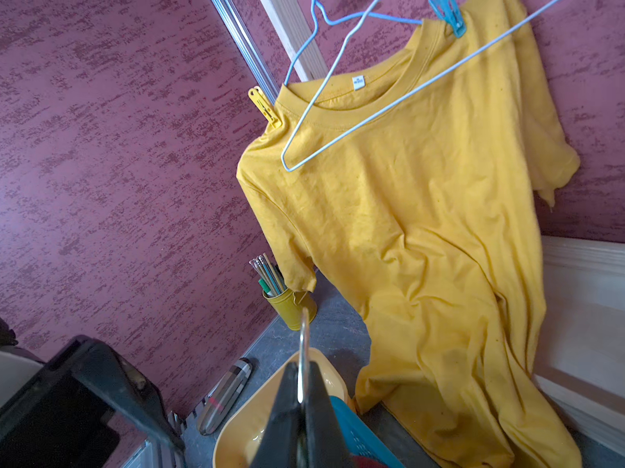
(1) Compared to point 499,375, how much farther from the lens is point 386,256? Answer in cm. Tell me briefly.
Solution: Estimated 12.6 cm.
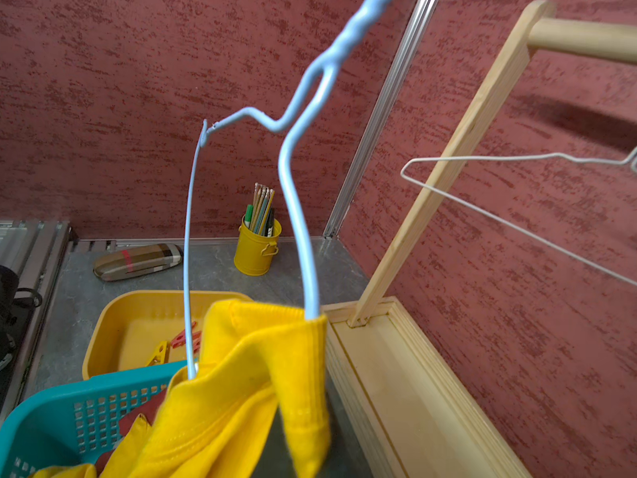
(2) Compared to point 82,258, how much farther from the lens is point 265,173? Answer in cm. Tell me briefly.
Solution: Estimated 20.9 cm.
